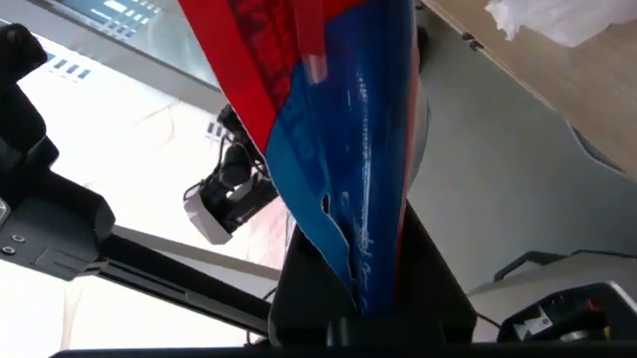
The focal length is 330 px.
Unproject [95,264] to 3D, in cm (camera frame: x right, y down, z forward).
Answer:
(-19.2, 7.5, 27.6)

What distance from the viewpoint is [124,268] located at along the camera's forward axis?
289 mm

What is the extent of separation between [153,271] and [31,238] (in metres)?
0.10

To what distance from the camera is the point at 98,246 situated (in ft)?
0.88

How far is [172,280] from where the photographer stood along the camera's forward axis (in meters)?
0.31

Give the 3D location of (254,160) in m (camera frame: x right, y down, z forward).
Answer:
(-0.116, -0.030, 0.589)

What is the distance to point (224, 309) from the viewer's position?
1.137 ft

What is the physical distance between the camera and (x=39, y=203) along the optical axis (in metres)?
0.25

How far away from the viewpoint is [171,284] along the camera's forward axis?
12.31 inches

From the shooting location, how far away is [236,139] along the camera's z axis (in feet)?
1.91

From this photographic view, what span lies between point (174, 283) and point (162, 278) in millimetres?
13

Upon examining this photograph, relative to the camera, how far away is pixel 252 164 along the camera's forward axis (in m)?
0.60

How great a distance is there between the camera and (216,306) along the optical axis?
33.9cm

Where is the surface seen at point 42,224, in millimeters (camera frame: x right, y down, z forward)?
(-216, 37, 252)
